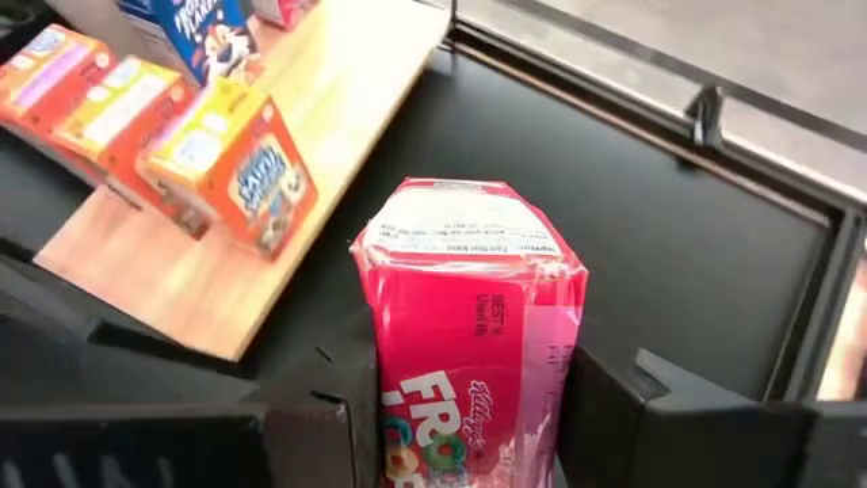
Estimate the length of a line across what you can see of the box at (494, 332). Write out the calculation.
Actual size ≈ 3.6 cm
Edge pixels: (375, 332), (577, 332)
Size in the image = 577 - 375 = 202 px
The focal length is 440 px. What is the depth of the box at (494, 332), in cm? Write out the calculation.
Distance from the camera = focal length · actual size / size in the image = 440 · 3.6 / 202 = 7.8 cm
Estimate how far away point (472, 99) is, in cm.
46.9
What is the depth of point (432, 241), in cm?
8.1
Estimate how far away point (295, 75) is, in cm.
43.1
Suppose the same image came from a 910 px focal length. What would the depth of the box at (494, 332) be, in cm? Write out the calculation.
Distance from the camera = focal length · actual size / size in the image = 910 · 3.6 / 202 = 16.2 cm
